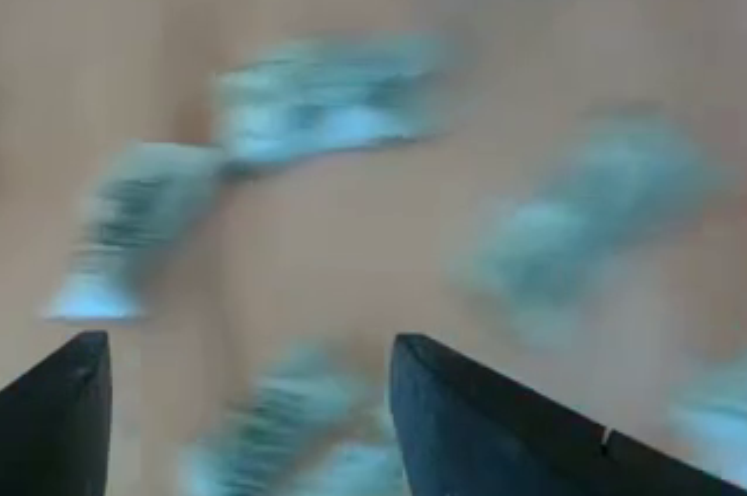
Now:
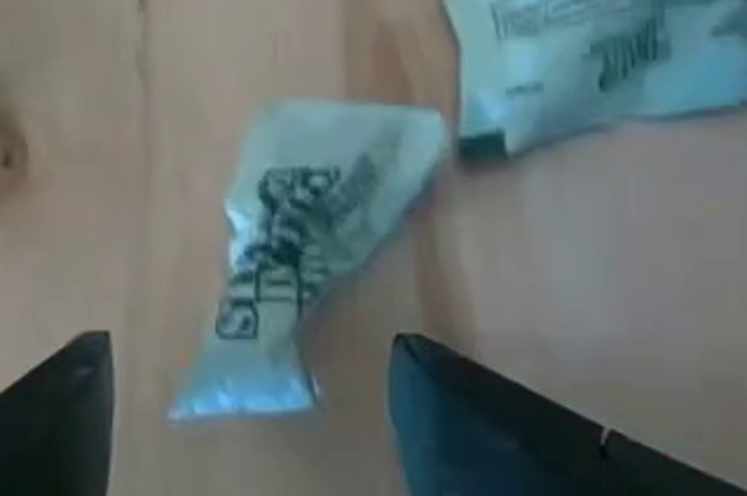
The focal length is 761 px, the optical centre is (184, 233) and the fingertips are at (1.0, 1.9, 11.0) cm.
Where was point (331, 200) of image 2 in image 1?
[155, 198]
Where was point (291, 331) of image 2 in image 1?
[121, 270]
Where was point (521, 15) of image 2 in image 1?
[262, 94]
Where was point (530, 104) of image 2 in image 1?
[263, 143]
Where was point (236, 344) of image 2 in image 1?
[88, 276]
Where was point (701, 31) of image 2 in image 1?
[356, 103]
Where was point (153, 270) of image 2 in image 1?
[59, 245]
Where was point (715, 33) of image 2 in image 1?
[363, 104]
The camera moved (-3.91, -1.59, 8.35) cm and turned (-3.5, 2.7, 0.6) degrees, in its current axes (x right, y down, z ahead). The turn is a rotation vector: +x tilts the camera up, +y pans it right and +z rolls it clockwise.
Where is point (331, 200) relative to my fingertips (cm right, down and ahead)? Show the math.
Same point in image 1: (155, 198)
Lens distortion: small
Corrected for the turn = (155, 198) rotated by (3.5, -2.7, -0.6) degrees = (118, 152)
Parallax in x = 118 - 331 = -213 px
Pixels from centre = 118 - 184 = -66 px
Depth = (focal length * move right - pixels from centre * move ahead) / parallax = (761 * (-3.91) - (-66) * 8.35) / (-213) = (-2975.51 - (-551.1)) / (-213) = -2424.41 / (-213) = 11.4 cm
Right of the camera = (x - centre x) * depth / focal length = (331 - 184) * 11.4 / 761 = 2.2 cm
Down from the camera = (y - centre y) * depth / focal length = (200 - 233) * 11.4 / 761 = -0.5 cm
From the fingertips = (right, down, depth) - fingertips = (2.2, -0.5, 11.4) - (1.0, 1.9, 11.0) = (1.2, -2.4, 0.4) cm
Between the fingers? no
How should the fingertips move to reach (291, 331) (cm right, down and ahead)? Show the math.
Same point in image 1: (121, 270)
Lens distortion: small
Corrected for the turn = (121, 270) rotated by (3.5, -2.7, -0.6) degrees = (85, 224)
Parallax in x = 85 - 291 = -206 px
Pixels from centre = 85 - 184 = -99 px
Depth = (focal length * move right - pixels from centre * move ahead) / parallax = (761 * (-3.91) - (-99) * 8.35) / (-206) = (-2975.51 - (-826.65)) / (-206) = -2148.86 / (-206) = 10.4 cm
Right of the camera = (x - centre x) * depth / focal length = (291 - 184) * 10.4 / 761 = 1.5 cm
Down from the camera = (y - centre y) * depth / focal length = (331 - 233) * 10.4 / 761 = 1.3 cm
From the fingertips = (right, down, depth) - fingertips = (1.5, 1.3, 10.4) - (1.0, 1.9, 11.0) = (0.5, -0.6, -0.6) cm
Between the fingers? yes
